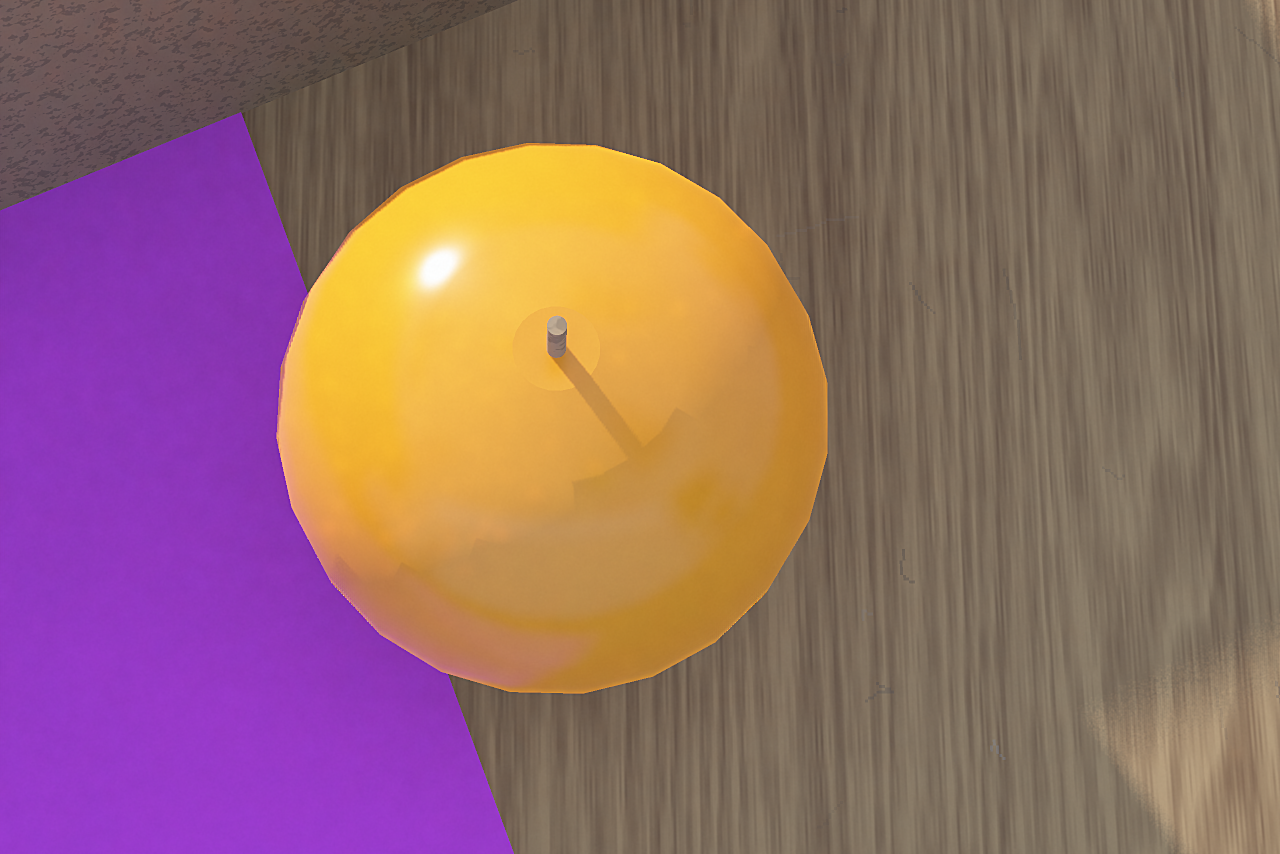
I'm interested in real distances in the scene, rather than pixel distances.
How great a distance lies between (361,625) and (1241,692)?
0.138 metres

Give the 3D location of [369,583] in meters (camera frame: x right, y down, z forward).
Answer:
(-0.036, 0.021, 0.300)

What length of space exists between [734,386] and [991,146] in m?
0.102

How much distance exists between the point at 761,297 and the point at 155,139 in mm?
117

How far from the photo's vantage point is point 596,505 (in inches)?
11.26

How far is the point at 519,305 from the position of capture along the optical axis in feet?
0.945

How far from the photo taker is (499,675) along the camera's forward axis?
0.305 metres

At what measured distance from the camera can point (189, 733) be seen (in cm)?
34.4

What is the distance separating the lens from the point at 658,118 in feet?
1.221

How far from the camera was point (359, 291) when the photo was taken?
0.975ft

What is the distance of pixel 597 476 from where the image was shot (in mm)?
285

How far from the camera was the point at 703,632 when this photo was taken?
307 millimetres

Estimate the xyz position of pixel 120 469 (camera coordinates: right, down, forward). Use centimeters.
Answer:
(-8.2, 0.7, 35.3)

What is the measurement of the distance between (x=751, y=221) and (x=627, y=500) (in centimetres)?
9.5

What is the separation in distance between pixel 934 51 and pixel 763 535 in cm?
11.4

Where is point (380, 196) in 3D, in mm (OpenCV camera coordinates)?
(-42, -38, 367)

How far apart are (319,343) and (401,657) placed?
0.223 feet

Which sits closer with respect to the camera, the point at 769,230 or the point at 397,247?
the point at 397,247

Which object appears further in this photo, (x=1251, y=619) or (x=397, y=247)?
(x=1251, y=619)

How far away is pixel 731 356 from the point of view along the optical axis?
293 millimetres
